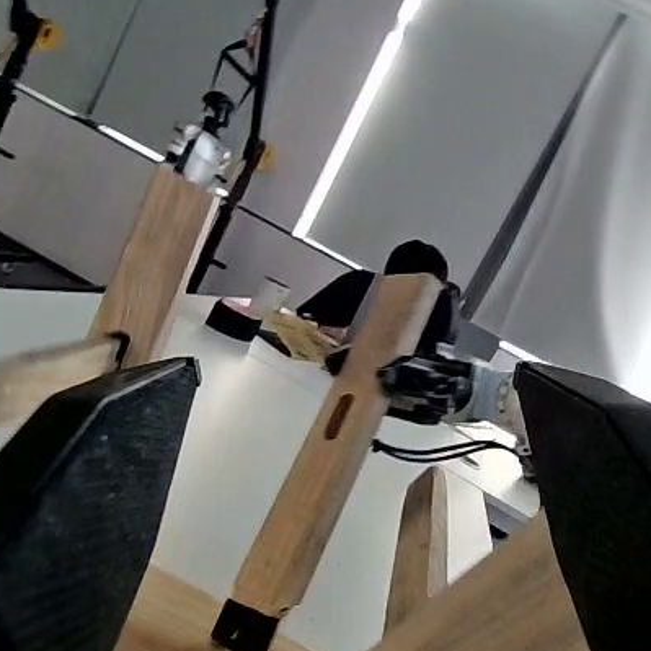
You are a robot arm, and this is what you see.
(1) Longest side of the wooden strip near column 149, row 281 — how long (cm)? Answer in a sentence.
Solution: The true length of the wooden strip near column 149, row 281, not its pixel size, is 8.3 centimetres.
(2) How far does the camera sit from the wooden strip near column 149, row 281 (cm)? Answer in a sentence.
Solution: The wooden strip near column 149, row 281 sits 25.3 centimetres from the camera.
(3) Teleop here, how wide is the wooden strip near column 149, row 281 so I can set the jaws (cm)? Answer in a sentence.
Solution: A gripper closing on the wooden strip near column 149, row 281 needs an opening of about 3.7 centimetres.
